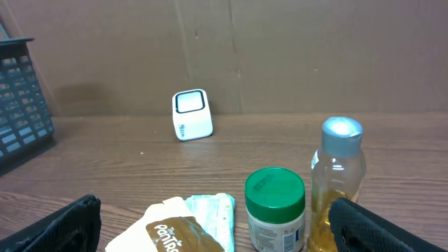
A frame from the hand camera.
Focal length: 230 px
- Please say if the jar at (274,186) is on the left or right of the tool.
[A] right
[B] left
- [A]
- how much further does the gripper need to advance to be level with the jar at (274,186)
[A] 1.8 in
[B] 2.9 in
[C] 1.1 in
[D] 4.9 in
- [D]
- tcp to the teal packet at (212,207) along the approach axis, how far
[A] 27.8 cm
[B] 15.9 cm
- [B]
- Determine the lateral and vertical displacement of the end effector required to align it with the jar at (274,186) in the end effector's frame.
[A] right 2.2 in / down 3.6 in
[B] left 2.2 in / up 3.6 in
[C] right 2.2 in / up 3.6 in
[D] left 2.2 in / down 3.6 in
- [A]
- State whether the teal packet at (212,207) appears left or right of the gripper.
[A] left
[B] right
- [A]
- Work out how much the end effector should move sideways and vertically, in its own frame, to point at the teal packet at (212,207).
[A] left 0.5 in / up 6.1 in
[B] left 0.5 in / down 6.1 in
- [B]
